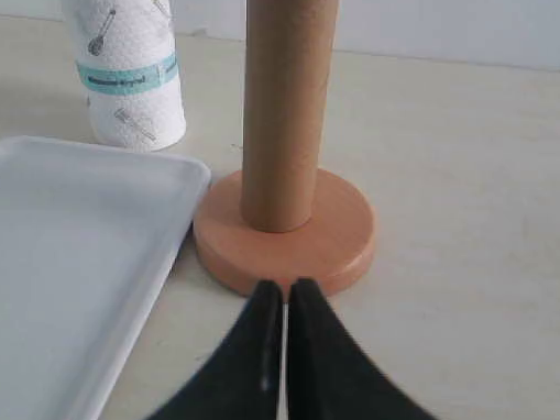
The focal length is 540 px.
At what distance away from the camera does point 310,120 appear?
0.321m

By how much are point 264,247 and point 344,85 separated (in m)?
0.296

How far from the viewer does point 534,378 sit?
30.8 centimetres

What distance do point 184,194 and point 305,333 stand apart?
0.340 meters

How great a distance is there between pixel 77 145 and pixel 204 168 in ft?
0.373

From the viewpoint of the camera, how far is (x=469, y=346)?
1.059 ft

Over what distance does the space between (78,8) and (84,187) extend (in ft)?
0.440

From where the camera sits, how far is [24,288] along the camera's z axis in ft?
1.142

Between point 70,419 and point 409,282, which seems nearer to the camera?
point 70,419

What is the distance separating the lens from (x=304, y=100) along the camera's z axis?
0.308 metres

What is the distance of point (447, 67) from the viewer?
0.630 meters

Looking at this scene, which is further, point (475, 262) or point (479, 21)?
point (479, 21)

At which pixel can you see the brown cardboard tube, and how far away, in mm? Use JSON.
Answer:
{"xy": [286, 75], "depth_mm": 295}

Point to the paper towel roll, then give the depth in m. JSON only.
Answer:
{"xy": [121, 37], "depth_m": 0.402}

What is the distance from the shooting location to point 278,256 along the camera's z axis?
1.135ft

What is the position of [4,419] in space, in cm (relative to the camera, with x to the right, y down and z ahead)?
(-13.7, 10.4, 28.2)

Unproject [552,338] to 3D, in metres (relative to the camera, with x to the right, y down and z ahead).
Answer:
(0.163, 0.076, 0.329)

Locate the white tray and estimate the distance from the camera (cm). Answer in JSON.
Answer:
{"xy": [39, 263], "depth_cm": 36.5}

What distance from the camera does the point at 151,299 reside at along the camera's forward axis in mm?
335

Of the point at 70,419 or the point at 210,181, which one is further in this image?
the point at 210,181
